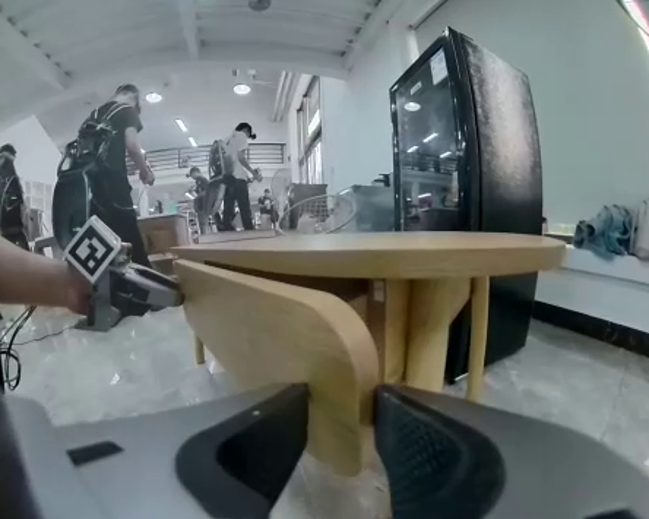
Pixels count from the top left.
**Question:** Which of pixel (x=469, y=326) and pixel (x=380, y=113) is the camera farther from?
**Answer:** Pixel (x=380, y=113) is the more distant one.

**Question:** Let me know the depth of pixel (x=370, y=139).
**Answer:** Maybe 2.35 meters.

**Question:** Tell me which of pixel (x=329, y=114) and pixel (x=370, y=224) is more distant from the lens.
**Answer:** I'd go with pixel (x=329, y=114).

**Question:** Depth of pixel (x=374, y=160) from the viewer?
**Answer:** 2.31 meters, roughly.

**Question:** Work out how far pixel (x=540, y=325) is from the camera's viewpoint.
**Answer:** 0.79 meters or so.

